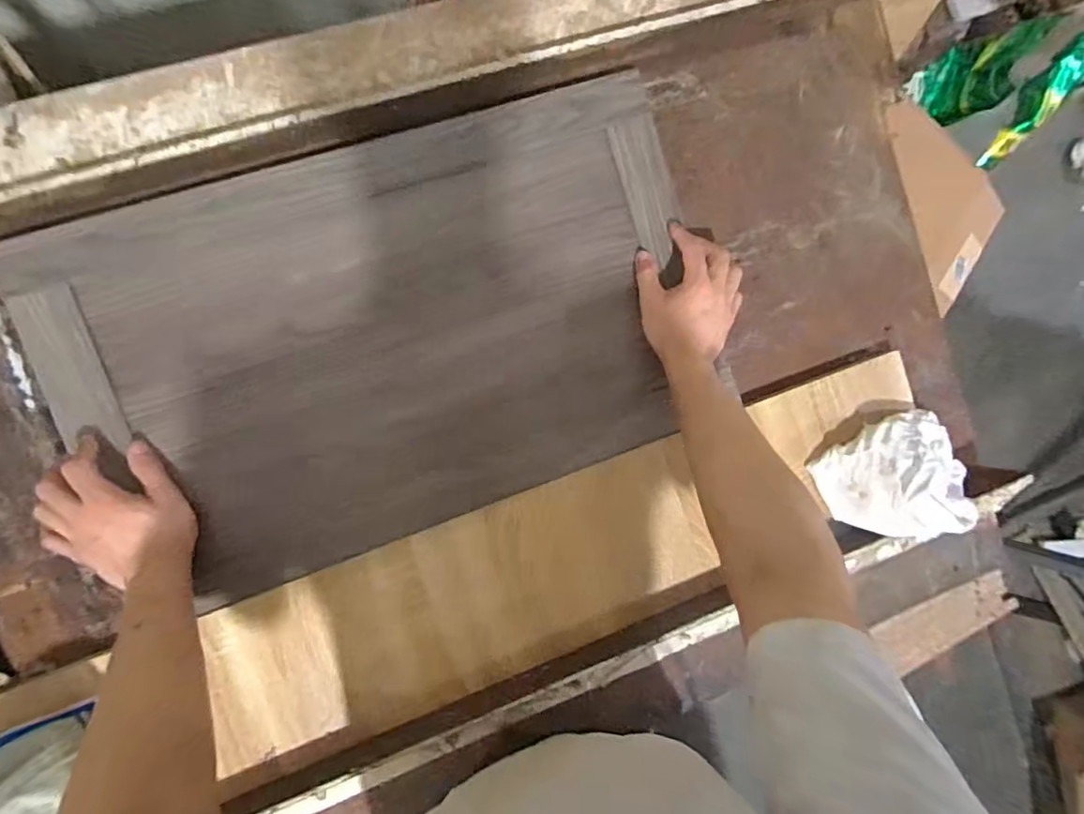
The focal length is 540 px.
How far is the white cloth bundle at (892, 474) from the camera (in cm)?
60.7
